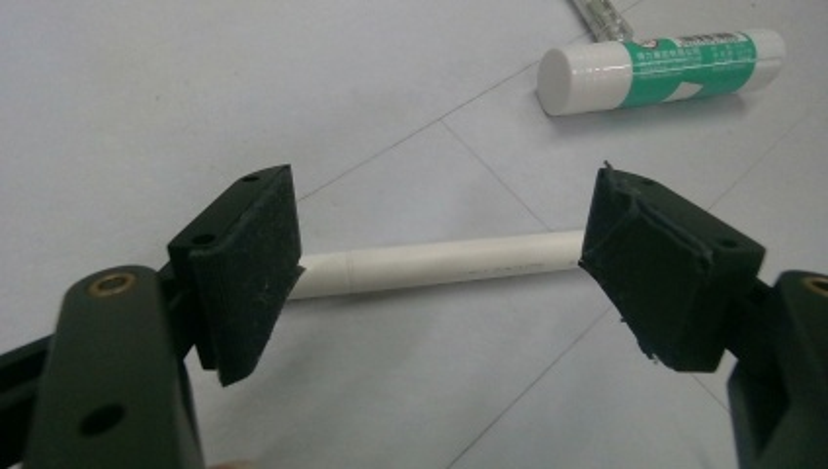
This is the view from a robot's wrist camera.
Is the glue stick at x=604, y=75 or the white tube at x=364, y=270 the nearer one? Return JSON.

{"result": "white tube"}

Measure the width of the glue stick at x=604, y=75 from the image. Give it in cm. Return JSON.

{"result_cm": 2.3}

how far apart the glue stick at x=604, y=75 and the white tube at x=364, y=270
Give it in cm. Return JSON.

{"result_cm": 11.4}

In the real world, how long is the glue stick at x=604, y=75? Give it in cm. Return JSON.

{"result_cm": 9.8}

